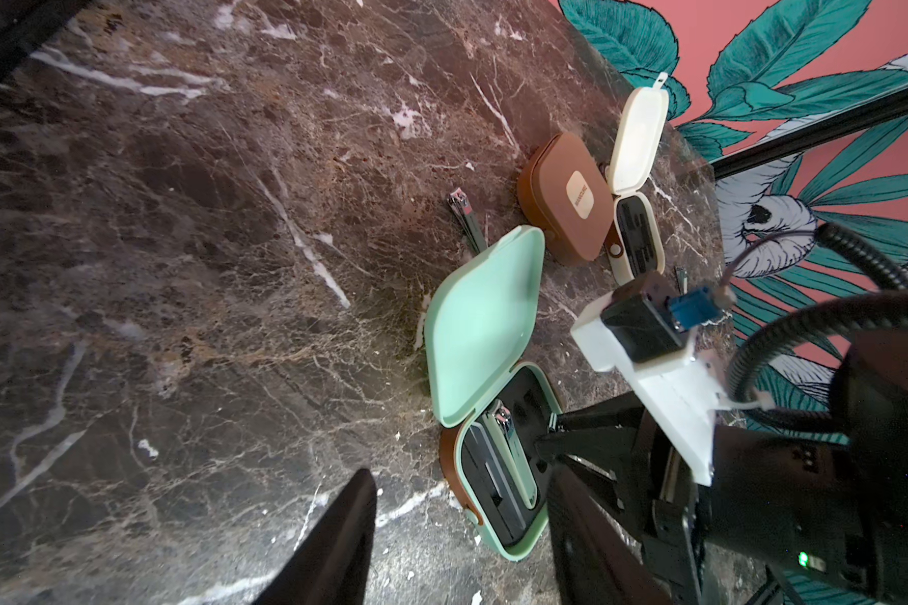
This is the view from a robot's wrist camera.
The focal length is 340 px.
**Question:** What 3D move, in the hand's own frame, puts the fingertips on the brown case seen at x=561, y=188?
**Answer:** Right 9.8 centimetres / up 2.2 centimetres / forward 27.0 centimetres.

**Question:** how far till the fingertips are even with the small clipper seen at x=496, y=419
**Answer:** ~12.1 centimetres.

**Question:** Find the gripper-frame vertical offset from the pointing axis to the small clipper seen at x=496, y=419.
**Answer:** Down 10.4 centimetres.

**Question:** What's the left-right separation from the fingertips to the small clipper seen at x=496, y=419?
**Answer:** Right 2.7 centimetres.

